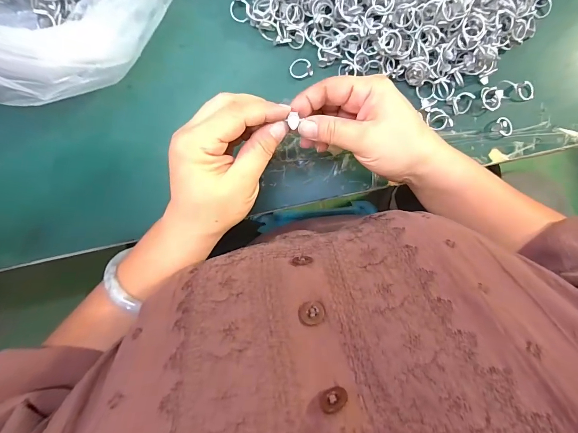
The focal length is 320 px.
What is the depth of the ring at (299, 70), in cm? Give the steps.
Edges: (288, 69), (313, 69)
True size ~ 2.4 cm
Apparent size = 313 - 288 = 25 px
Depth = focal length * true size / apparent size = 320 * 2.4 / 25 = 30.7 cm
